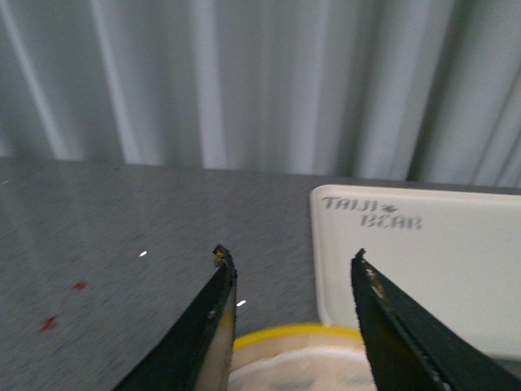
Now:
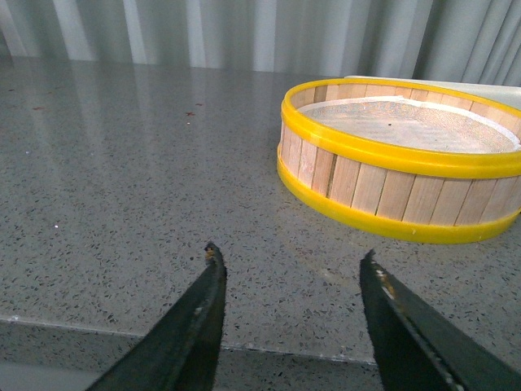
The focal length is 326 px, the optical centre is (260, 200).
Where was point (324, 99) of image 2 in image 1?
hidden
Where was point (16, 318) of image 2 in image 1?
out of view
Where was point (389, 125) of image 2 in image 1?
out of view
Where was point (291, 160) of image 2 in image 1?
out of view
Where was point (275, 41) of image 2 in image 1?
[226, 137]
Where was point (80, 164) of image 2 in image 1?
out of view
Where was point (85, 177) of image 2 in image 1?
out of view
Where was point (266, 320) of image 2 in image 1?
out of view
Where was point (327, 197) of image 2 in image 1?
out of view
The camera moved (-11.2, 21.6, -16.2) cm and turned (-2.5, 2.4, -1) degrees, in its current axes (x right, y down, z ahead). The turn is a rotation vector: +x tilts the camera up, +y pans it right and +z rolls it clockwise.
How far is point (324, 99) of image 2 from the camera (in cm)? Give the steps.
Match in image 1: hidden, so can't triangulate
Depth by eye ≈ 37.2 cm
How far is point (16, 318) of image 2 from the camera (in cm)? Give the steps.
Match in image 1: out of view, so can't triangulate
Depth by eye ≈ 16.5 cm
